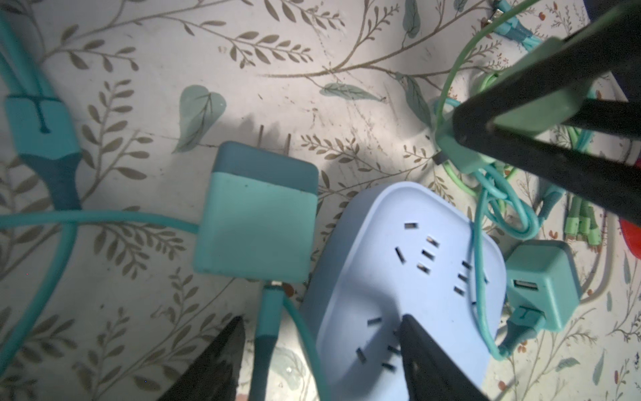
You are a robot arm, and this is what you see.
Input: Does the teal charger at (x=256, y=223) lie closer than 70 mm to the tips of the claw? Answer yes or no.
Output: yes
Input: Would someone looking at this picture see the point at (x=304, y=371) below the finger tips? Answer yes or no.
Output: yes
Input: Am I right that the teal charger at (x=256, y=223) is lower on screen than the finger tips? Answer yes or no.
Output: no
